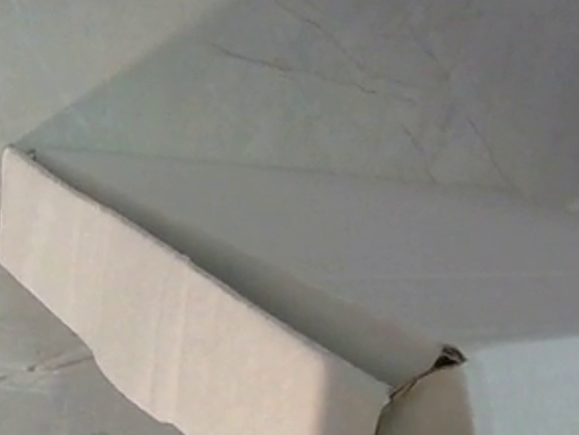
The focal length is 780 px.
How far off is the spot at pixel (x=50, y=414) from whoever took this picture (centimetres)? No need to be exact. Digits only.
21

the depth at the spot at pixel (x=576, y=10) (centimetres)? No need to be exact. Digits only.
29

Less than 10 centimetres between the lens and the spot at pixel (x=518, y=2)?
No

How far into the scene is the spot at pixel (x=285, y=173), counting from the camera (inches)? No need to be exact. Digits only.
9

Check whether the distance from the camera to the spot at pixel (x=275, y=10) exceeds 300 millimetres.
No

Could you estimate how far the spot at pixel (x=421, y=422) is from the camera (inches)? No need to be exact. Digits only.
4

